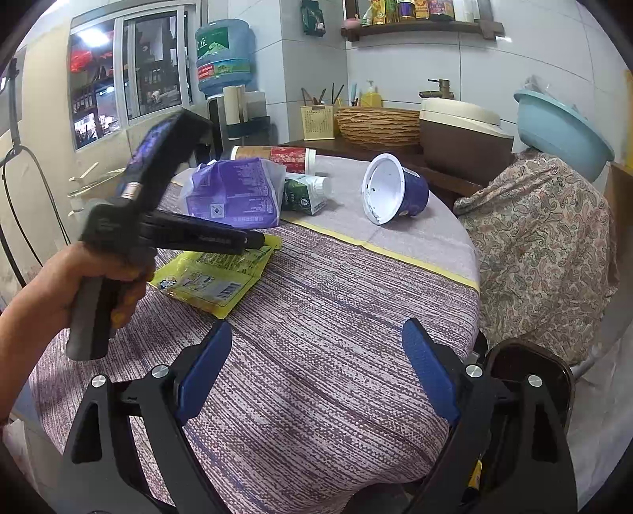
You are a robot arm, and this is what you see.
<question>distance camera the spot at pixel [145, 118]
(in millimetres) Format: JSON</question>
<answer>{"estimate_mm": 862}</answer>
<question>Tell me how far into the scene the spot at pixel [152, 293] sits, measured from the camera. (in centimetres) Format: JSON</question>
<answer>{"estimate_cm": 22.2}</answer>
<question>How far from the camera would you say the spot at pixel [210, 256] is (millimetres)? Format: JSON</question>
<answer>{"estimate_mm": 264}</answer>
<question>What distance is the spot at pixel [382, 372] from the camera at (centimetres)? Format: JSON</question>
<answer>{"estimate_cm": 14.9}</answer>
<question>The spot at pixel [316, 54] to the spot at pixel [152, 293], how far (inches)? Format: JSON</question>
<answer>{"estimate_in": 44.8}</answer>
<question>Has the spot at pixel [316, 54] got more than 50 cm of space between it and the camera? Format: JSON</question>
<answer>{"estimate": true}</answer>
